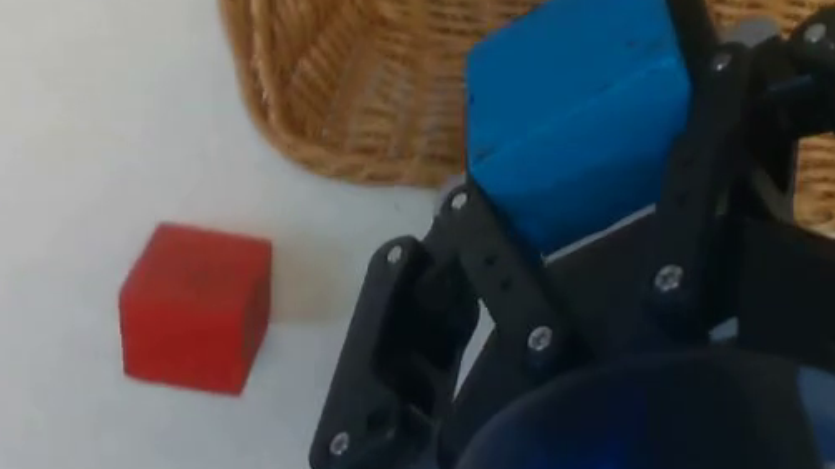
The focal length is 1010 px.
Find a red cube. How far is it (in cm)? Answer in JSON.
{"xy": [195, 296], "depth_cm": 41.1}
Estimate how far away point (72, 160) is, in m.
0.431
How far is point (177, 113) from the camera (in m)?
0.412
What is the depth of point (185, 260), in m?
0.426
